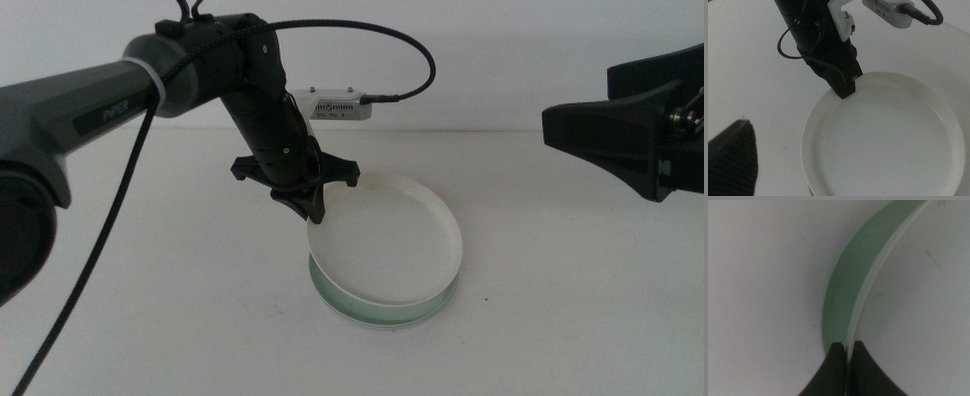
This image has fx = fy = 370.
lateral gap to the white bowl at (x=884, y=140) (m; positive means right):
+0.04
tool tip to the white bowl at (x=884, y=140) along axis (m):
0.33
